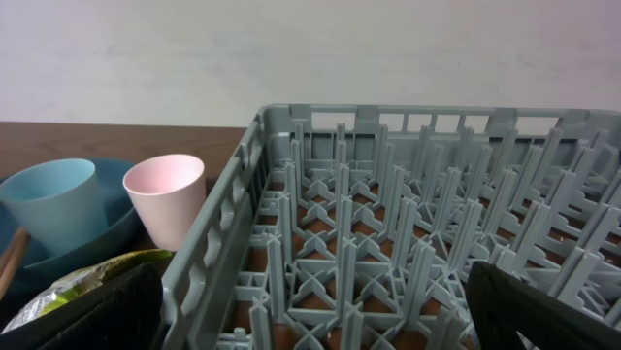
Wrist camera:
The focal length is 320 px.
depth at point <554, 328> - 62 mm
lens-to-point <592, 197> distance - 386 mm
point <310, 246> depth value - 325 mm
depth to point <254, 275> - 285 mm
point <310, 246> to point <592, 197> dist - 359 mm
point <297, 302> distance from lens - 269 mm
viewer distance to point <599, 309> - 258 mm
point <296, 270> observed depth - 292 mm
